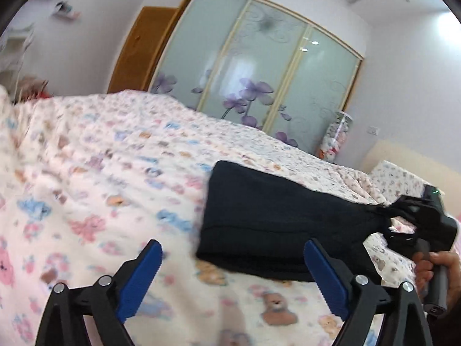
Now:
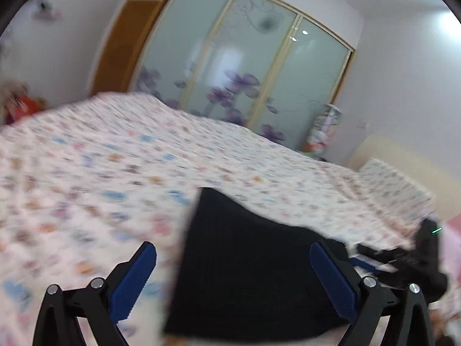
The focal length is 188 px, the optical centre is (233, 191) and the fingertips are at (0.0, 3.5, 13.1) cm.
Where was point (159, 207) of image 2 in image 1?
[189, 172]
